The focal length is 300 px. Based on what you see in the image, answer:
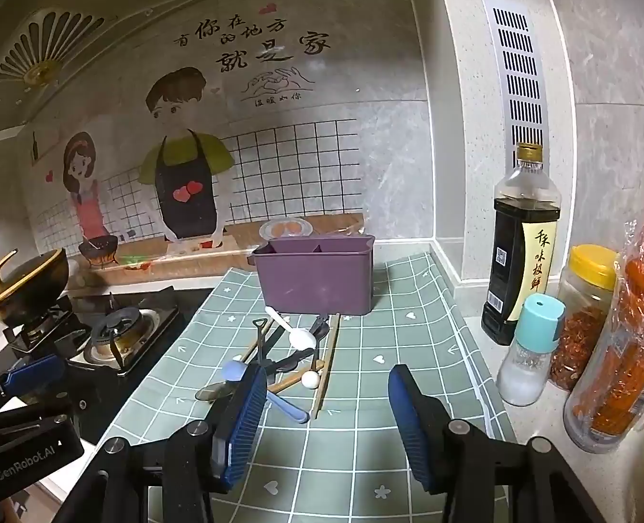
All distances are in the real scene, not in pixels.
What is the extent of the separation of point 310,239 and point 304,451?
13.62 inches

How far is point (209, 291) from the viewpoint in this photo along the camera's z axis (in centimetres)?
58.7

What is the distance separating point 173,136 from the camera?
56.6 centimetres

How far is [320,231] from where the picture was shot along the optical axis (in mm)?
615

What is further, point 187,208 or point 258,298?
point 187,208

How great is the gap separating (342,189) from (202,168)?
1.011 feet

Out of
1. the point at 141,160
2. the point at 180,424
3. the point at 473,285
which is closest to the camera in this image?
the point at 180,424

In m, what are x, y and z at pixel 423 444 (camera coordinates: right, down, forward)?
(0.029, 0.051, 0.068)

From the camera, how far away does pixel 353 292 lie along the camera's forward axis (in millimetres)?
447

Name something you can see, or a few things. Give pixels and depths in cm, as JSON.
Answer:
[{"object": "wooden chopsticks", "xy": [328, 361], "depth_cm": 36.1}]

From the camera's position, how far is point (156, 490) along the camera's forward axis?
189 mm

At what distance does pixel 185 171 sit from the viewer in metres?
0.596

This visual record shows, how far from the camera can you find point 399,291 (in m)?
0.504

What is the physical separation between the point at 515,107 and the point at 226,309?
57.3 cm

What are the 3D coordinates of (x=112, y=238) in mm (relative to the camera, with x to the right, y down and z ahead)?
(-602, -84, 691)

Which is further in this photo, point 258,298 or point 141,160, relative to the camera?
point 141,160

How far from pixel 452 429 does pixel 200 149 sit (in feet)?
2.159

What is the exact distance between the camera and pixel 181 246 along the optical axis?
672 millimetres
